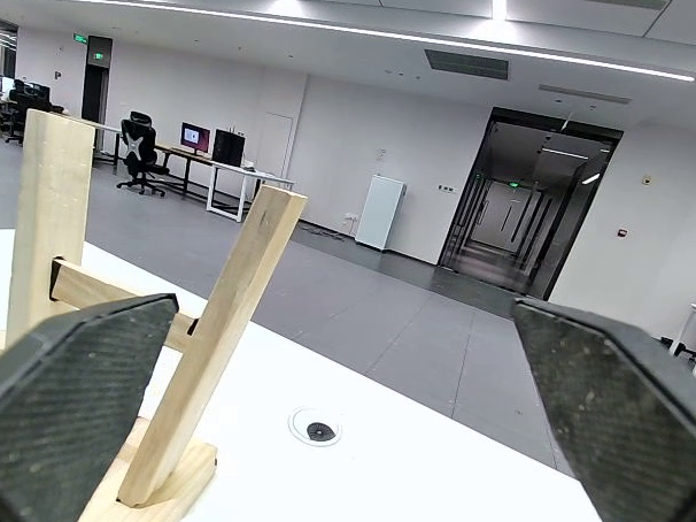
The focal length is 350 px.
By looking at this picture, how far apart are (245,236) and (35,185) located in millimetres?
140

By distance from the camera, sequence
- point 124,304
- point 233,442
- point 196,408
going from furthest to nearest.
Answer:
point 233,442, point 196,408, point 124,304

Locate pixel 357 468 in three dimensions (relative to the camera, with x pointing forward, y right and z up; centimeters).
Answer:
(31.3, 0.9, -19.2)

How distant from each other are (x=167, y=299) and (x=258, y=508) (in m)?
0.238

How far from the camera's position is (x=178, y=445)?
8.88 inches

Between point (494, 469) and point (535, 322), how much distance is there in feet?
1.208

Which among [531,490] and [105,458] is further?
[531,490]

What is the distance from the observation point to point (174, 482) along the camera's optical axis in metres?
0.239

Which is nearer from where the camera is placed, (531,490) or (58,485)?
(58,485)

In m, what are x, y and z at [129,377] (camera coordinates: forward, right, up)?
(0.073, -0.047, -0.025)

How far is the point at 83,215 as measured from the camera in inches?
9.67

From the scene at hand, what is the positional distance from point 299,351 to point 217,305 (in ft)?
0.980

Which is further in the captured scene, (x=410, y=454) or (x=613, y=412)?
(x=410, y=454)

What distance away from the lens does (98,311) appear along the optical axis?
0.220ft

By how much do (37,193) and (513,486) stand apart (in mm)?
473

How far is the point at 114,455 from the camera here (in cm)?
6.9

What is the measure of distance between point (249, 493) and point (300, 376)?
0.173 metres

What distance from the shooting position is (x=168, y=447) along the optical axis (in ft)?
0.699

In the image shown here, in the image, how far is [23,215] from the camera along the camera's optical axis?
22.1 cm

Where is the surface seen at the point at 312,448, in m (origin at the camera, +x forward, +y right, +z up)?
(0.322, -0.033, -0.178)

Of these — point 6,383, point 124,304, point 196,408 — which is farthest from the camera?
point 196,408

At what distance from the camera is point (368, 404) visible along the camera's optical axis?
412 millimetres

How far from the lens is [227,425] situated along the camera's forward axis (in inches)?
12.58
